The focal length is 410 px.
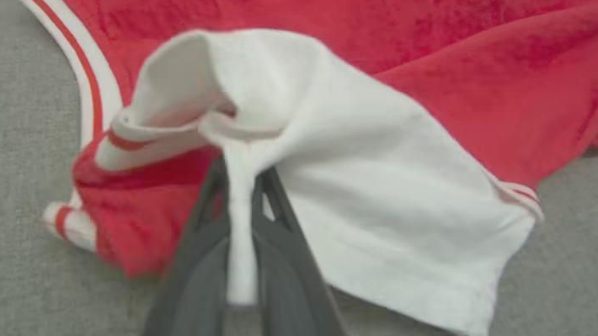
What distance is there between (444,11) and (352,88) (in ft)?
0.430

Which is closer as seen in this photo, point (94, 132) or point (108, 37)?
point (94, 132)

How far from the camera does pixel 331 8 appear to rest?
19.1 centimetres

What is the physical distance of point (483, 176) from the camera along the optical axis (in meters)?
0.143

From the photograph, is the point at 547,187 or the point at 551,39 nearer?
the point at 547,187

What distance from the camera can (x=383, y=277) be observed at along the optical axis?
0.128 m

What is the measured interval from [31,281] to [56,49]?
11.5 centimetres

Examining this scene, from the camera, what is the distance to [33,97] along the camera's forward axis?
15.6cm

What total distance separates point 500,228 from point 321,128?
7.3 centimetres

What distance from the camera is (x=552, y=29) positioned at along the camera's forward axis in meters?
0.220

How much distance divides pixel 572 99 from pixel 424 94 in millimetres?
78

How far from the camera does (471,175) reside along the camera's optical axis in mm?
140

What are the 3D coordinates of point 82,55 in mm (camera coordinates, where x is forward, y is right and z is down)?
(173, -97, -51)

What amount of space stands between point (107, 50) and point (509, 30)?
19.6 centimetres

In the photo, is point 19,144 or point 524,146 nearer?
point 19,144

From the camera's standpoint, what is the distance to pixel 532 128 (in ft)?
0.656

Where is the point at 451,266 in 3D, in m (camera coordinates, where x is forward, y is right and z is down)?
(0.137, 0.047, 0.031)

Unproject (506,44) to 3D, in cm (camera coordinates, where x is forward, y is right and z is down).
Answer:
(21.4, 10.4, -6.2)

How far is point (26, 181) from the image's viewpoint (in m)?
0.132

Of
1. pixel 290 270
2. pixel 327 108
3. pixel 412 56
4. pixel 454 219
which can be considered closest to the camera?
pixel 290 270

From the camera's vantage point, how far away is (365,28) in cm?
19.8

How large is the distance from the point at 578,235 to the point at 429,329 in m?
0.086

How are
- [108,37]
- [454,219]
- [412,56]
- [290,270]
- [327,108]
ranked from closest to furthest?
[290,270]
[327,108]
[454,219]
[108,37]
[412,56]
